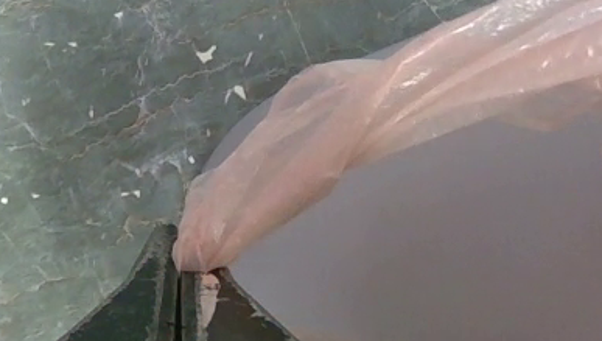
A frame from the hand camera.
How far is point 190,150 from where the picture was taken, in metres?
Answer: ~0.323 metres
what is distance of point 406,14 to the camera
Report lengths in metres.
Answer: ~0.380 metres
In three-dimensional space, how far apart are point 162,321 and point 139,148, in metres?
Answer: ~0.229 metres
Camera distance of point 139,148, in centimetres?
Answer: ~31.1 centimetres
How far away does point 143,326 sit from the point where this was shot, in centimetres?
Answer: ~8.8 centimetres
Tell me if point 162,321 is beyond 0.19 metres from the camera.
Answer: no
